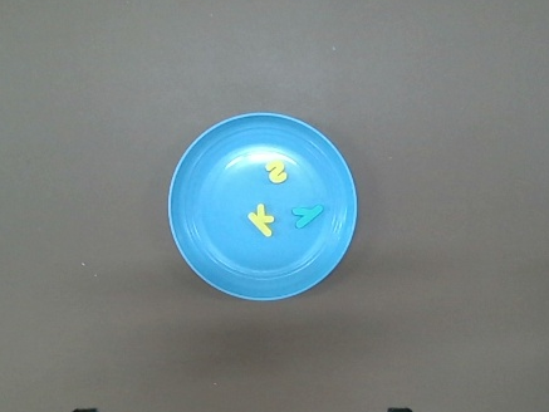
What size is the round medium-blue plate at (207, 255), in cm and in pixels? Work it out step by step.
Actual size ≈ 19.7 cm
Opposite edges: (168, 207), (357, 207)
Apparent size = 357 - 168 = 189 px
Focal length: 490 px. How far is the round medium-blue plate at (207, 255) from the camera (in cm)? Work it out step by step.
Distance = focal length · actual size / apparent size = 490 · 19.7 / 189 = 51.1 cm
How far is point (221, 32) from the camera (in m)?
0.51
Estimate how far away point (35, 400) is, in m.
0.56
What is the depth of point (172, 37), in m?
0.51
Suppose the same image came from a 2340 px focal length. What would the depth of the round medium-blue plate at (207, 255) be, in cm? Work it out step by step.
Distance = focal length · actual size / apparent size = 2340 · 19.7 / 189 = 243.9 cm
